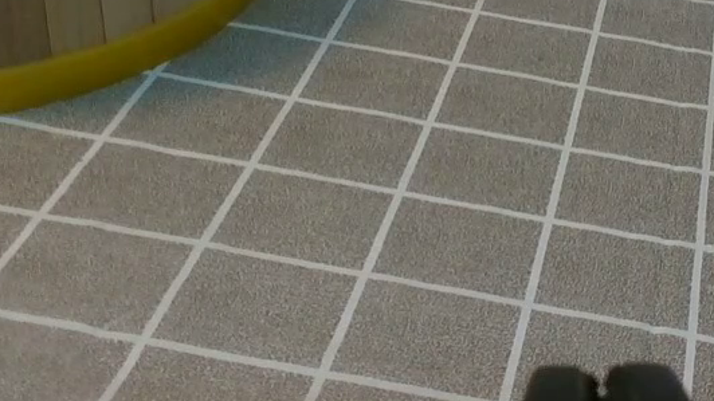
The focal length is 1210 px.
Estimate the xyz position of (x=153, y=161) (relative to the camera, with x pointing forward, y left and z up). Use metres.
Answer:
(0.398, 0.063, 0.013)

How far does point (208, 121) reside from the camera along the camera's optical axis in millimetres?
415

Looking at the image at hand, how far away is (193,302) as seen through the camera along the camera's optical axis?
1.145 ft

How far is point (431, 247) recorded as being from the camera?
367 mm

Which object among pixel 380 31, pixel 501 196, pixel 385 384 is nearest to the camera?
pixel 385 384

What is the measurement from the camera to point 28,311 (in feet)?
1.139

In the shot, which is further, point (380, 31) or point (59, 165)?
point (380, 31)

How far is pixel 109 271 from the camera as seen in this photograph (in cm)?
35.9

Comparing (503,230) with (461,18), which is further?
(461,18)

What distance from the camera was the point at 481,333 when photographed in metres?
0.340

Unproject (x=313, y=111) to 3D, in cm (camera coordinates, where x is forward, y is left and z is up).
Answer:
(42.1, 1.5, 3.0)

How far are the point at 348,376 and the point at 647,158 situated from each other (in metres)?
0.139

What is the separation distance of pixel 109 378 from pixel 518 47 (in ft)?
0.671

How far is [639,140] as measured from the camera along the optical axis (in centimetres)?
41.2

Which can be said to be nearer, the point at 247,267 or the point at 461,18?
the point at 247,267

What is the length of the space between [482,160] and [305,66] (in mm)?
80

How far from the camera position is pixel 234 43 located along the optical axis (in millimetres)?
454

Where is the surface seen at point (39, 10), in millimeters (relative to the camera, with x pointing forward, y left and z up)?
(399, 97, 60)

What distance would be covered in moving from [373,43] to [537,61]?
61 millimetres

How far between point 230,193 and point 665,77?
168 millimetres

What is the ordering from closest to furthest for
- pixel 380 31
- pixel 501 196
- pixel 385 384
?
1. pixel 385 384
2. pixel 501 196
3. pixel 380 31

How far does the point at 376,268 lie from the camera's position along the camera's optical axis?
36.0 centimetres

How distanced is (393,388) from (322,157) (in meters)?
0.101
